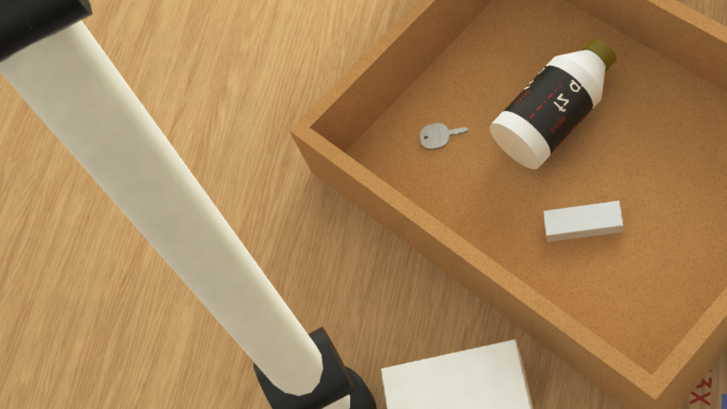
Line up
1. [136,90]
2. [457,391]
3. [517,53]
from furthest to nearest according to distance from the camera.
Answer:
[136,90], [517,53], [457,391]

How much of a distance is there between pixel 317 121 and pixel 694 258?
346mm

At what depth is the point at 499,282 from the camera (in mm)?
961

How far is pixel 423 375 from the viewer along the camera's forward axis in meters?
0.967

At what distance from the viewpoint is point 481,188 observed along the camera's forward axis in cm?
108.9

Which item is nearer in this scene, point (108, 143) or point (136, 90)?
point (108, 143)

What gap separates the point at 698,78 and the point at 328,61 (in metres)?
0.356

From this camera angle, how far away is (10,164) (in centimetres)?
123.7

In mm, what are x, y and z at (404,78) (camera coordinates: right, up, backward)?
(39, 119, -1147)

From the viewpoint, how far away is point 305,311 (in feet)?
3.528

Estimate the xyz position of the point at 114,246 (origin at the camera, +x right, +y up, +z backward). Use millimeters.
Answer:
(-238, -41, -1157)

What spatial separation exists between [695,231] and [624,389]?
6.75 inches

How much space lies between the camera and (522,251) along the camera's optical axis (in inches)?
41.31

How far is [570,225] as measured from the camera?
40.79 inches

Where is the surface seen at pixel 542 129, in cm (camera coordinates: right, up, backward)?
(15.4, 6.5, -104.5)

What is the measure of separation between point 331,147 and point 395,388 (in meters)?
0.224

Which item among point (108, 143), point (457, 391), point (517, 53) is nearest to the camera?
point (108, 143)

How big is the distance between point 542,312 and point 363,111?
289 millimetres

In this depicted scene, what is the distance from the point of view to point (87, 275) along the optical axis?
1.148m

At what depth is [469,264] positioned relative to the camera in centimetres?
98.0

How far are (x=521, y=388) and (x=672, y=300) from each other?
0.509ft

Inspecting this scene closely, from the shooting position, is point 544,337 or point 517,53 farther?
point 517,53
